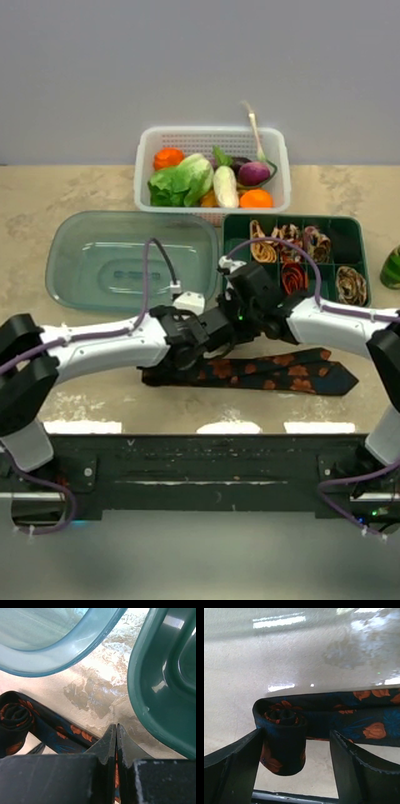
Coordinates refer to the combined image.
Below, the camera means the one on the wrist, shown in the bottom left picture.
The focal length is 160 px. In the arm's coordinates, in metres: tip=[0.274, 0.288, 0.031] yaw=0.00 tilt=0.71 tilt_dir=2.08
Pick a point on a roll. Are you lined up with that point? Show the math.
Roll: at (11, 718)
Where the gripper would land, going straight down: (124, 721)
Error right in the picture ≈ -0.130 m
Error up in the picture ≈ -0.005 m
Picture right, in the arm's axes = (cos(yaw), sin(yaw)) = (cos(0.00), sin(0.00)) = (1.000, 0.000)
Picture up, in the arm's axes = (-sin(yaw), cos(yaw)) = (0.000, 1.000)
Move = error right × picture right + error up × picture up = -0.130 × (1.000, 0.000) + (-0.005) × (0.000, 1.000) = (-0.130, -0.005) m
Target = tip + move = (0.274, 0.288) + (-0.130, -0.005) = (0.144, 0.283) m
Length of the move = √((-0.130)² + (-0.005)²) = 0.130 m
Lined up (within 0.02 m)? 0.130 ≥ 0.02, so no
